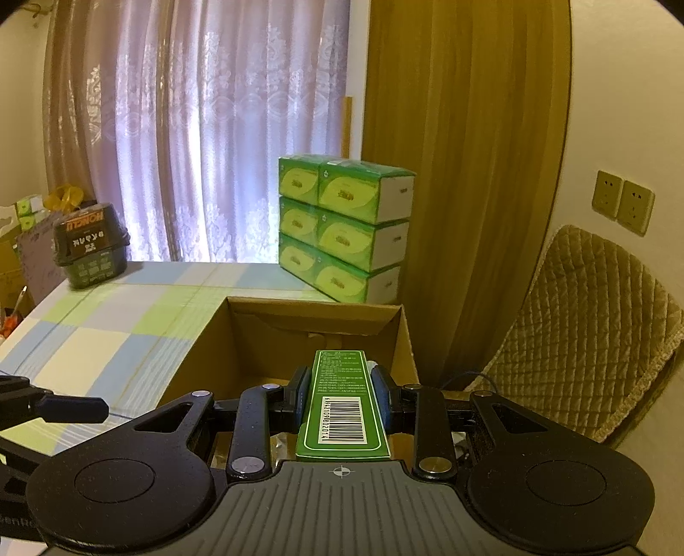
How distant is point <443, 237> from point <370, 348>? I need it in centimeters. about 42.9 cm
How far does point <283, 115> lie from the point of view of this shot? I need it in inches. about 50.5 in
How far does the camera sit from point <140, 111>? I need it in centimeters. about 115.3 cm
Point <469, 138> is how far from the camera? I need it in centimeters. about 59.4 cm
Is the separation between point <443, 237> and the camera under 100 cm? yes
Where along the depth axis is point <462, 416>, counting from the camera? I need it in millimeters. about 83 mm
